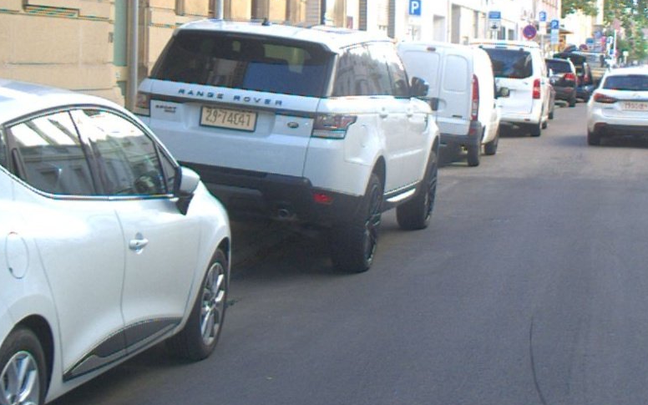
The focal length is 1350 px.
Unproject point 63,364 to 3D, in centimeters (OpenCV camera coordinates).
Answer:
(-104, 62, 540)

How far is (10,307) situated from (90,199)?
0.95m

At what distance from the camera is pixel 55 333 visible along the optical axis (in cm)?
529

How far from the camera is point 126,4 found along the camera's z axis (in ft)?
54.3

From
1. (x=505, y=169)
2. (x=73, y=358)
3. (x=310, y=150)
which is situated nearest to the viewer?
(x=73, y=358)

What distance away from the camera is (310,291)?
31.8 feet

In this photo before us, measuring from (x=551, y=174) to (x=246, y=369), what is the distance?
12.8 meters

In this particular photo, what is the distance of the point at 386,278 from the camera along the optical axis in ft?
34.1

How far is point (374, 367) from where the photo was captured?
24.1 ft

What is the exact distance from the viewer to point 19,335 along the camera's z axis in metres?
4.93

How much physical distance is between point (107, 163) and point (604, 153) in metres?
18.5

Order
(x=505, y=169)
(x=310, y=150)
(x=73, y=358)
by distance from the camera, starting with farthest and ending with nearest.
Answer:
1. (x=505, y=169)
2. (x=310, y=150)
3. (x=73, y=358)

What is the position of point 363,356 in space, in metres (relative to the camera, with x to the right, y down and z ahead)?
(0.21, 0.81, 7.60)

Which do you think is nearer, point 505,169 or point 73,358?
point 73,358

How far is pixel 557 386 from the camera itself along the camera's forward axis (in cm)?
696

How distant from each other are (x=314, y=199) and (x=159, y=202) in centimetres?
352

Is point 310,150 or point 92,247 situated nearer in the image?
point 92,247

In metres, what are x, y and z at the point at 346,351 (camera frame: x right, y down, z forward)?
(0.12, 0.80, 7.76)

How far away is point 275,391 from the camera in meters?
6.80

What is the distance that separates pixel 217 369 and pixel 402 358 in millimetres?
1068

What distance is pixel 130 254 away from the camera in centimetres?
600

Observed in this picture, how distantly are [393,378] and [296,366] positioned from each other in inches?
23.6
